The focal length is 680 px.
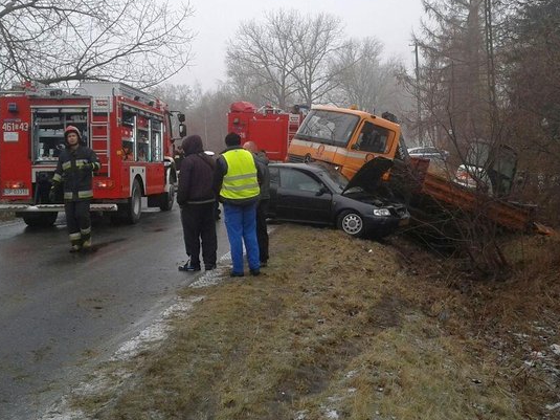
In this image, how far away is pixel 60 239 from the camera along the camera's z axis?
39.2ft

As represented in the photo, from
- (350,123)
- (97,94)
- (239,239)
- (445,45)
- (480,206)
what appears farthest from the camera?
(445,45)

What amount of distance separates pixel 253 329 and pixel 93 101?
8116 mm

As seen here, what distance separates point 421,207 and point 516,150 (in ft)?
6.65

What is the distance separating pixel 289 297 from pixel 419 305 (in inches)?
73.6

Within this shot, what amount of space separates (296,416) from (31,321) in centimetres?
320

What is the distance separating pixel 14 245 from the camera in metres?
11.3

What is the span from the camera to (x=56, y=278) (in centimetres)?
853

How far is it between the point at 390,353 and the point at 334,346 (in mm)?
496

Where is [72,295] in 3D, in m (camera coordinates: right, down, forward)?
(-2.23, 0.92, 7.56)

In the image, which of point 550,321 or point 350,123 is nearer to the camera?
point 550,321

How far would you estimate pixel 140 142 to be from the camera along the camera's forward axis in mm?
14955

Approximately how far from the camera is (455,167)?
35.3 feet

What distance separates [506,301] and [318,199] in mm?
4889

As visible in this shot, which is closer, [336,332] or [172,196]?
[336,332]

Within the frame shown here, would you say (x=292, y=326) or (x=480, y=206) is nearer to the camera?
(x=292, y=326)

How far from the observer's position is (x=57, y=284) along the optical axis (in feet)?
26.8

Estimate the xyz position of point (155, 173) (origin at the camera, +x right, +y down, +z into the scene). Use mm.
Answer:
(-2919, -871, 16135)

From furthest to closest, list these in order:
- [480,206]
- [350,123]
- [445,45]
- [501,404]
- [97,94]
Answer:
[445,45], [350,123], [97,94], [480,206], [501,404]

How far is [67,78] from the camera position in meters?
16.9

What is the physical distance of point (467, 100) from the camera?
15431 millimetres

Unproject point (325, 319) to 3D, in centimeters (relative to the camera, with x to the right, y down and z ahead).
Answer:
(44, 107, 672)

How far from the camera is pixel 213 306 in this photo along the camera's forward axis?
265 inches
